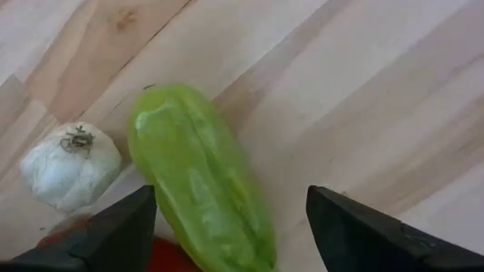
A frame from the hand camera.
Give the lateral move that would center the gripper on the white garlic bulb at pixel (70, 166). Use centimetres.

7.2 cm left.

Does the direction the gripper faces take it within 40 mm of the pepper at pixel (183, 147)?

Yes.

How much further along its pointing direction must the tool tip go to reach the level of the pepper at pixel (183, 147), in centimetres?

The pepper at pixel (183, 147) is 2.4 cm ahead.

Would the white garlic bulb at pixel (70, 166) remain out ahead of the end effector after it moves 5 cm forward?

No.

